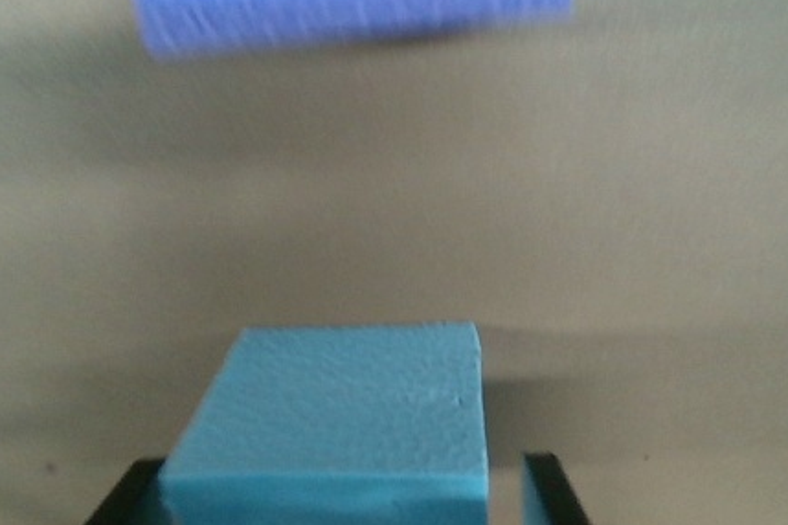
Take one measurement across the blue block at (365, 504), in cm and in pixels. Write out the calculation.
True size ≈ 5.2 cm
Opposite edges: (172, 508), (486, 502)
Size in pixels = √((486 - 172)² + (508 - 502)²) = 314 px
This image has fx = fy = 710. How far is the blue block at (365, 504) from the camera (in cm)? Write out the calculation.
Depth = focal length × true size / size in pixels = 710 × 5.2 / 314 = 11.8 cm
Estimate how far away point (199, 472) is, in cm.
11.7
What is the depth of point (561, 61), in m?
0.149
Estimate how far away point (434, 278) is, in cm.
16.6
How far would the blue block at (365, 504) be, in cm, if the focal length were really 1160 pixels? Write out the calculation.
Depth = focal length × true size / size in pixels = 1160 × 5.2 / 314 = 19.2 cm
